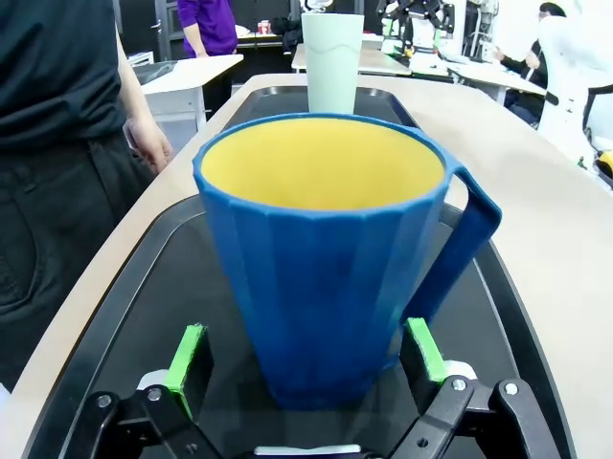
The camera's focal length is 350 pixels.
| the spot at [56, 81] depth from viewpoint (centimetres) | 26.1 |
| far object the spot at [514, 263] vs the spot at [429, 381] | spot at [514, 263] |
| farther from camera (the mug near [326, 259] vs the spot at [216, 138]) | spot at [216, 138] |
| farther item, the spot at [32, 98] vs the spot at [216, 43] | spot at [216, 43] |
| camera-to-spot at [449, 124] distance (centimetres) | 51.5 |
| the spot at [449, 124] distance from the mug near [326, 259] (centimetres) | 52.4 |
